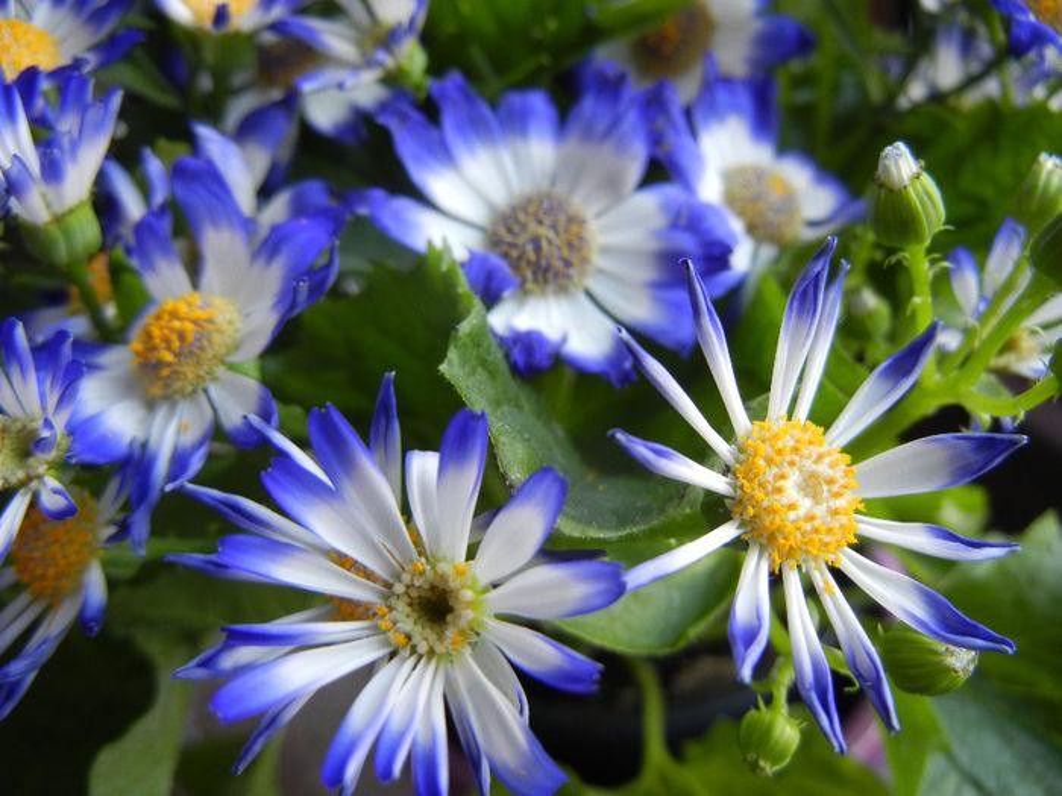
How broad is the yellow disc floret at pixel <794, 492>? About 0.010 meters.
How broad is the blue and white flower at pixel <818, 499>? About 0.036 meters.
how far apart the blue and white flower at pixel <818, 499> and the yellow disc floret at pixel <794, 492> About 0.004 meters.
